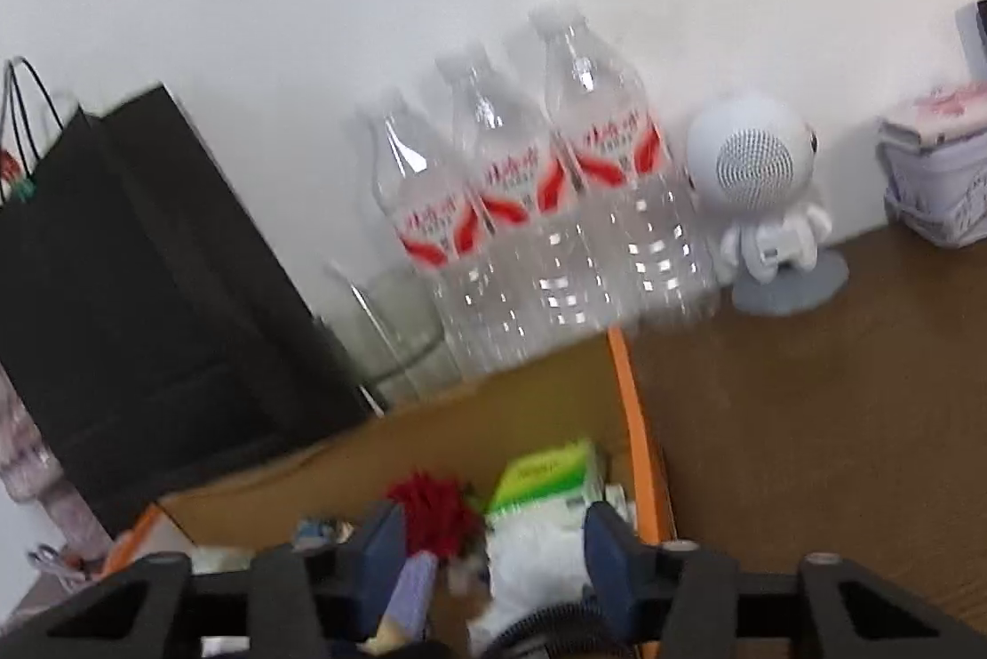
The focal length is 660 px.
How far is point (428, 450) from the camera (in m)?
0.357
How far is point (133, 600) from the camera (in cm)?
7.7
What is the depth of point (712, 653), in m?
0.066
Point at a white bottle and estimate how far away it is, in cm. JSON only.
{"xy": [507, 145], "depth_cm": 39.5}
